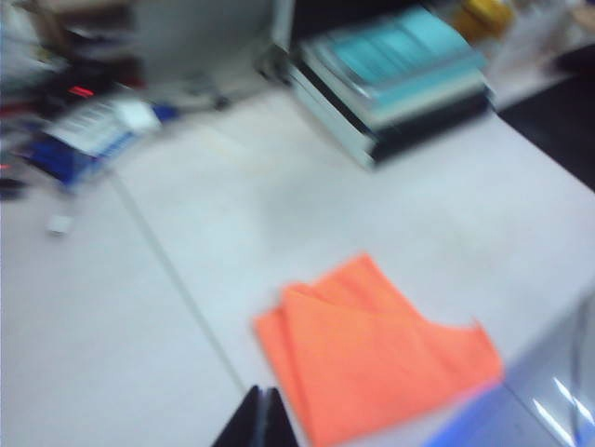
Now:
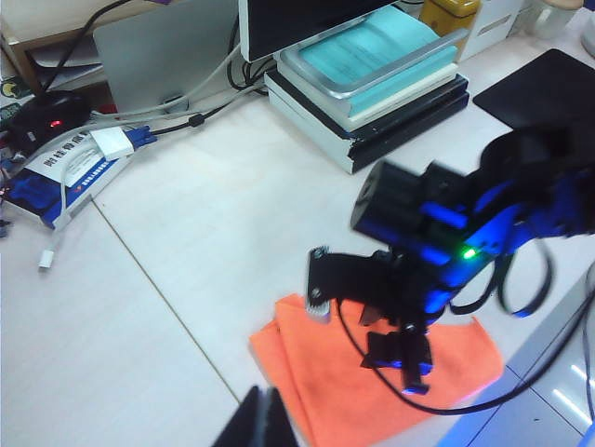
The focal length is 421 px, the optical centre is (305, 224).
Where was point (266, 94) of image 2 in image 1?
[290, 84]
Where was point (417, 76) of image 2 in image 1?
[444, 81]
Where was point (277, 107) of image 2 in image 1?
[300, 98]
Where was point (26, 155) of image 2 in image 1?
[51, 120]
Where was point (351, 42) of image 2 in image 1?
[382, 41]
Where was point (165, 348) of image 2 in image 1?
[170, 321]
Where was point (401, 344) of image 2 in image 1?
moved
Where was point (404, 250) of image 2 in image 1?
moved
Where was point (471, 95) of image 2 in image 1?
[497, 107]
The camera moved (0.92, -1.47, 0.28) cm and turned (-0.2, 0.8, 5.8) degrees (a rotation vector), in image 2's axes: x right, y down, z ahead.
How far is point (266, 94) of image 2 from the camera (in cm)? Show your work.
In image 1: (290, 84)
Lens distortion: small
Without the rotation = (290, 84) rotated by (0.2, -0.8, -5.8) degrees = (270, 85)
Disparity in y = 85 − 94 = -9 px, too small to triangulate
Depth by eye ≈ 74.8 cm
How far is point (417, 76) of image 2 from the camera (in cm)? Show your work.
In image 1: (444, 81)
Lens distortion: small
Without the rotation = (444, 81) rotated by (0.2, -0.8, -5.8) degrees = (423, 67)
Disparity in y = 67 − 76 = -9 px, too small to triangulate
Depth by eye ≈ 68.3 cm
